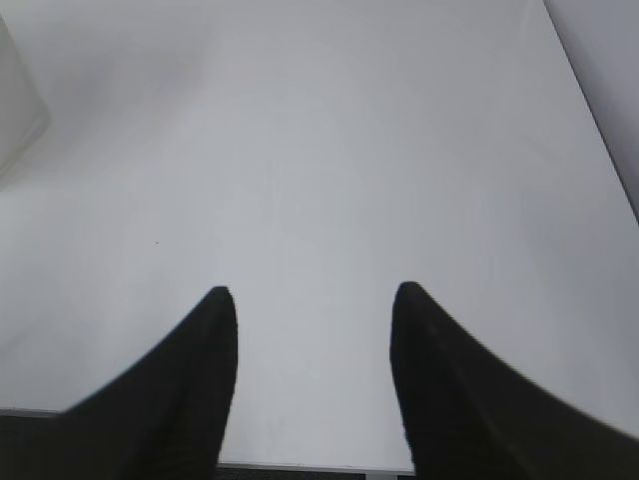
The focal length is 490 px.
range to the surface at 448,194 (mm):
428
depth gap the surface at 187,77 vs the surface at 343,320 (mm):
139
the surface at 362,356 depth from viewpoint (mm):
344
